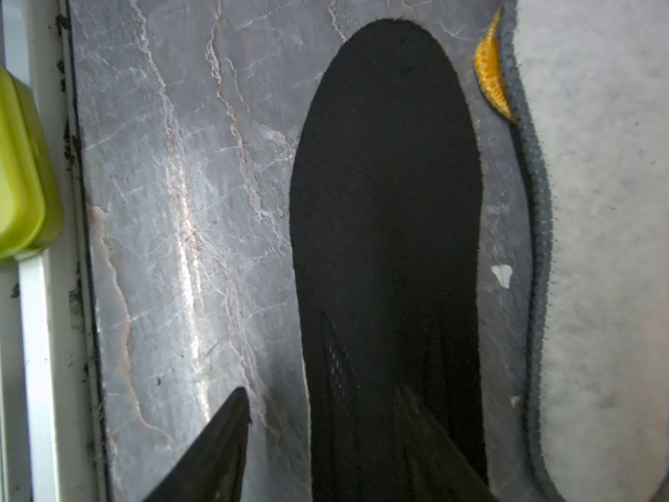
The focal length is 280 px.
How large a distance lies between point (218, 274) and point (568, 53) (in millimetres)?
168

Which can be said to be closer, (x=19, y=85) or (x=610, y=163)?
(x=19, y=85)

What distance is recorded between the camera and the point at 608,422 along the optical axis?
122 millimetres

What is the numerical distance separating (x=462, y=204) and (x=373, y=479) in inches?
4.26

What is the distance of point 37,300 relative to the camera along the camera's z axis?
101 mm

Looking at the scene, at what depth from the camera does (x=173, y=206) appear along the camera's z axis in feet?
0.371

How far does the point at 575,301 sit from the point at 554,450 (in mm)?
55

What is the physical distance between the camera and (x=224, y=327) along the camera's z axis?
0.112 m

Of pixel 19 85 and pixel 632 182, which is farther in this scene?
pixel 632 182

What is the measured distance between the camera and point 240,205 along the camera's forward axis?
117mm

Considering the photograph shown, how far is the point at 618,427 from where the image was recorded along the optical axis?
123 mm

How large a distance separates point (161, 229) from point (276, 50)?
0.088 metres

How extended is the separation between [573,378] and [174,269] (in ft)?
0.543

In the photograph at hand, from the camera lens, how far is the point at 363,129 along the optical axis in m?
0.123

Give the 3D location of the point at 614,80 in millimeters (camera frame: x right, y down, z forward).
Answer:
(115, -66, 124)

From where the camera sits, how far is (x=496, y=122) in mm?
136

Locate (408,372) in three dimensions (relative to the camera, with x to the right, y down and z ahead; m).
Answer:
(0.029, 0.044, 0.116)

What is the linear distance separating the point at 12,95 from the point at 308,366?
0.463ft

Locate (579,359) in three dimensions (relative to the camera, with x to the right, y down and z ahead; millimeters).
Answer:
(98, 41, 122)

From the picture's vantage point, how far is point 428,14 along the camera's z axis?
136 mm
